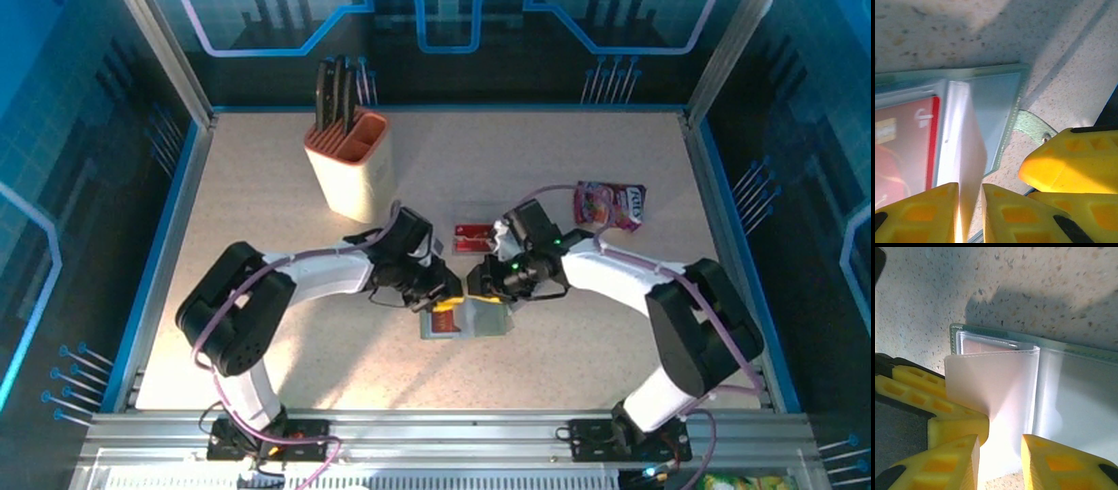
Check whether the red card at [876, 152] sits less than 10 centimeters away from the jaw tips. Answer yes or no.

yes

